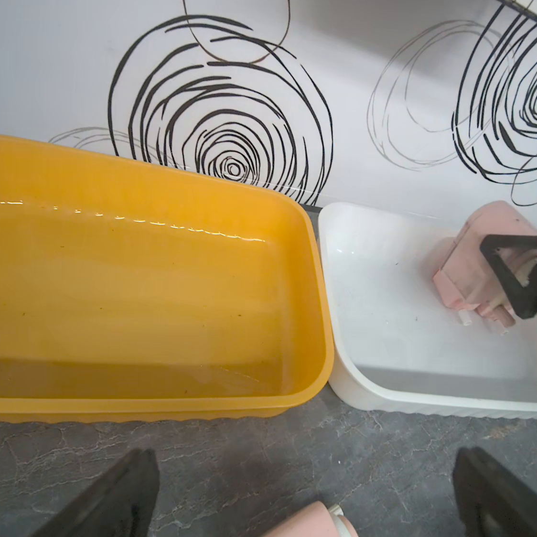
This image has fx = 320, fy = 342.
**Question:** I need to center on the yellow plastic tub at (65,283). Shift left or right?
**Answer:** left

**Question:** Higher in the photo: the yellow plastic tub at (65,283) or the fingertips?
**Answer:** the yellow plastic tub at (65,283)

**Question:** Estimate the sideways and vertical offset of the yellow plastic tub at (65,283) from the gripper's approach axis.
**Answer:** 23.0 centimeters left, 5.6 centimeters down

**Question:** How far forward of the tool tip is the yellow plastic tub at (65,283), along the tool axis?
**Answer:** 21.3 centimeters

